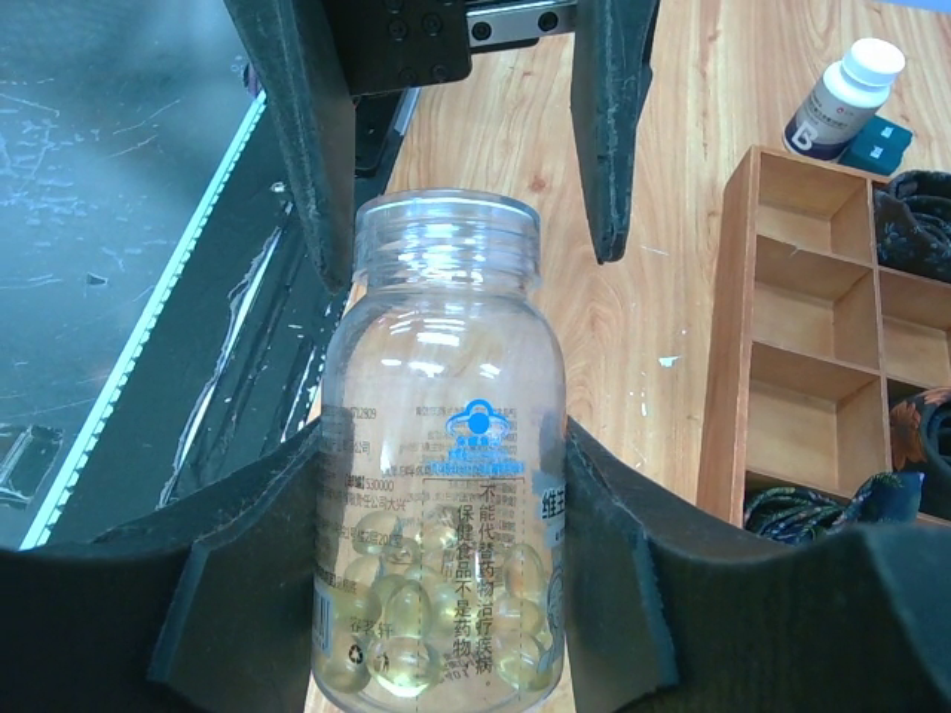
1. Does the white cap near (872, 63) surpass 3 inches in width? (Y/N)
N
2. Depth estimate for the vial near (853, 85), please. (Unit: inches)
17.0 inches
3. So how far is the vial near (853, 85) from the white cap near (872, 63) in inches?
0.7 inches
